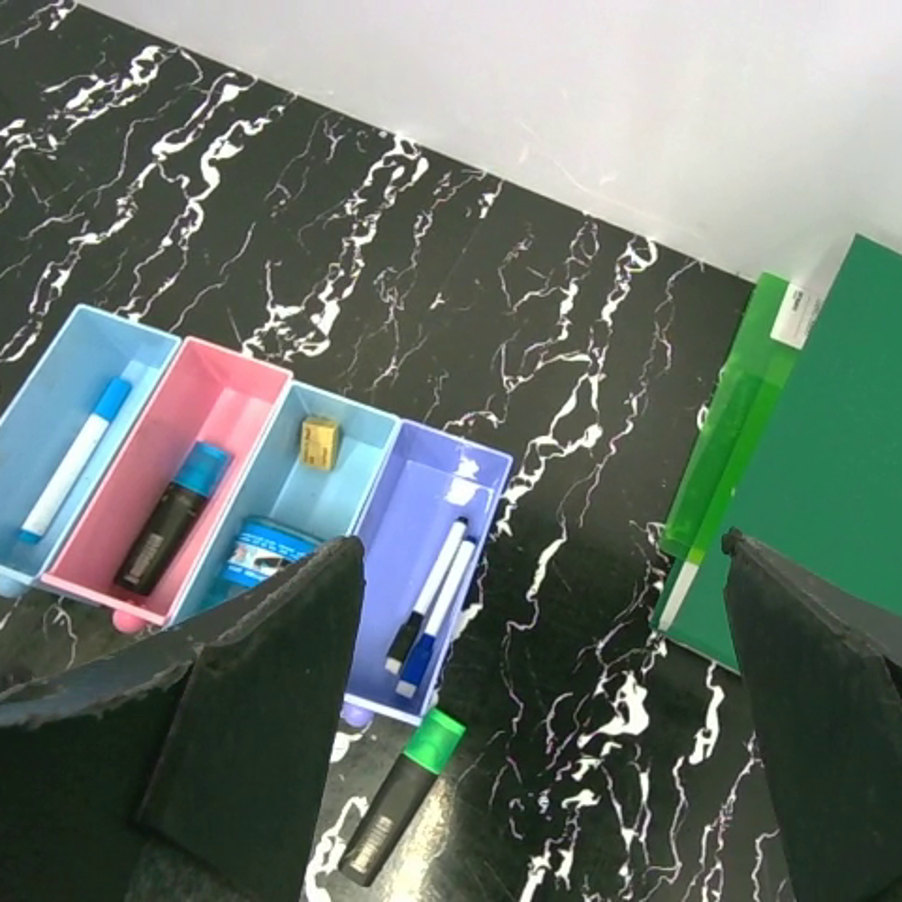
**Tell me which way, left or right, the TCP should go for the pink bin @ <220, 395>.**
left

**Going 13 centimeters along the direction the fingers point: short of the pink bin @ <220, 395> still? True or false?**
True.

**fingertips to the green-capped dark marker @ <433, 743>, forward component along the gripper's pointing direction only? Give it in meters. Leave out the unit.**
0.076

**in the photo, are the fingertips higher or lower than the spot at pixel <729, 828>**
Higher.

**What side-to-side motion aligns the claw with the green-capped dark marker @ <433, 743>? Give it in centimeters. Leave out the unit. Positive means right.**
-6.8

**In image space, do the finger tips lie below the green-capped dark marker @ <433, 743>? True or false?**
False.

